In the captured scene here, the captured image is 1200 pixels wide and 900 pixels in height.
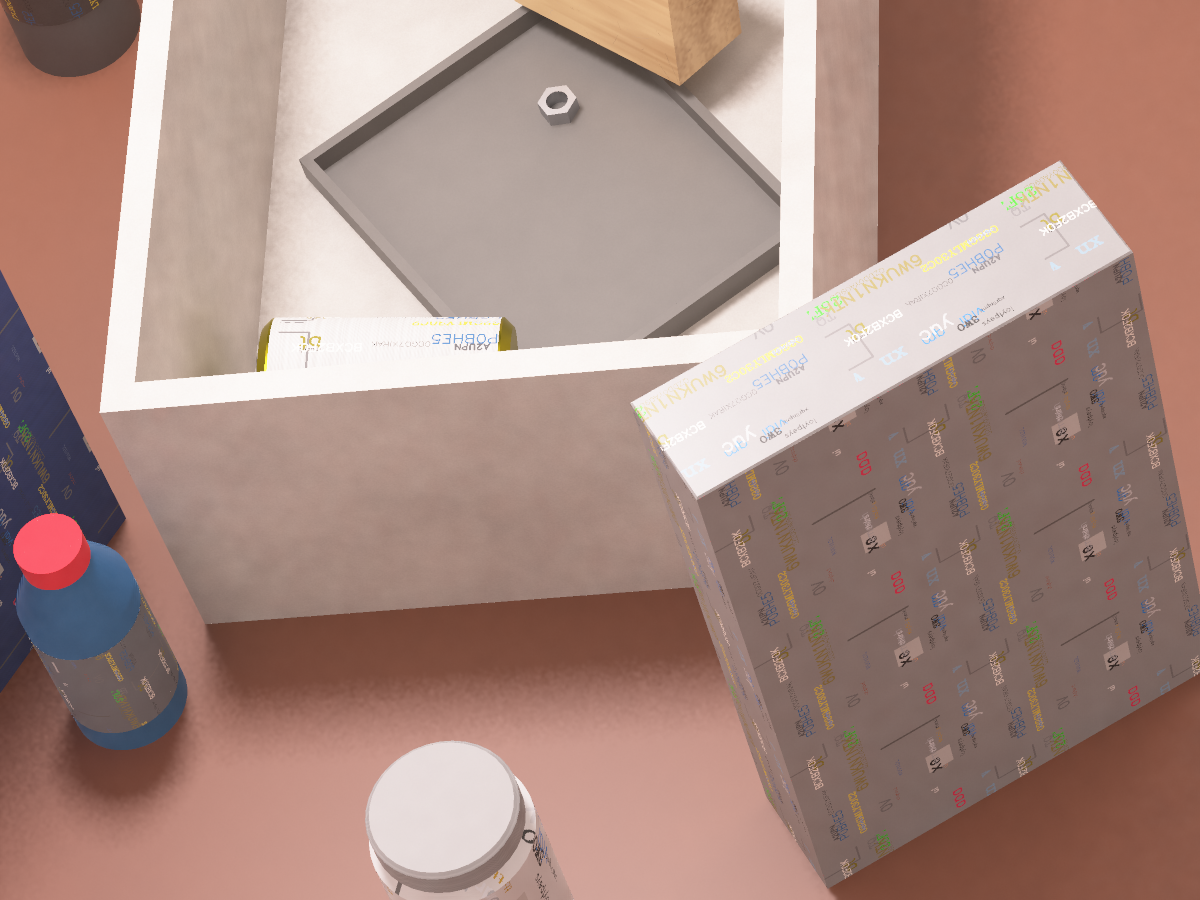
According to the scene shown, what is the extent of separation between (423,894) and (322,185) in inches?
18.41

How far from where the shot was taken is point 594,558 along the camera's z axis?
7.350 feet

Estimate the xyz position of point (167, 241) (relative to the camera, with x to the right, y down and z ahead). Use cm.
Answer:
(-18.6, -9.0, 223.3)

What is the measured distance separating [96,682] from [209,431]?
13.1 cm

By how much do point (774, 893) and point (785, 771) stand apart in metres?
0.096

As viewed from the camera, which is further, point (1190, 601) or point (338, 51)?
point (338, 51)

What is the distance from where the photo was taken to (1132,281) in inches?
76.80

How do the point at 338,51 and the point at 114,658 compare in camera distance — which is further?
the point at 338,51

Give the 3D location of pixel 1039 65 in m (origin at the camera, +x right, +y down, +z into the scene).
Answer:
(0.201, -0.176, 2.376)

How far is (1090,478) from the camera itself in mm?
2034

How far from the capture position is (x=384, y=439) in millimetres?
2168

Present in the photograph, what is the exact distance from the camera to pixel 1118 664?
2.145 m

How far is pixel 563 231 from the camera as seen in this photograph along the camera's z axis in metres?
2.370

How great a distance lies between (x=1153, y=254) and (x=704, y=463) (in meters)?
0.445

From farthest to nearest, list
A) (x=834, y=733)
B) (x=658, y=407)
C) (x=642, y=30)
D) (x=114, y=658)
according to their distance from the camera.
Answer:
(x=642, y=30)
(x=114, y=658)
(x=834, y=733)
(x=658, y=407)

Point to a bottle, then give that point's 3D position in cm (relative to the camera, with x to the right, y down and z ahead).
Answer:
(96, 635), at (-21.3, 7.8, 219.5)

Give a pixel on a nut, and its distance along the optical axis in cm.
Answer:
(558, 97), 240.9 cm

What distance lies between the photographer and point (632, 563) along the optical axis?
2.243 metres

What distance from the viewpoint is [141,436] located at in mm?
2173
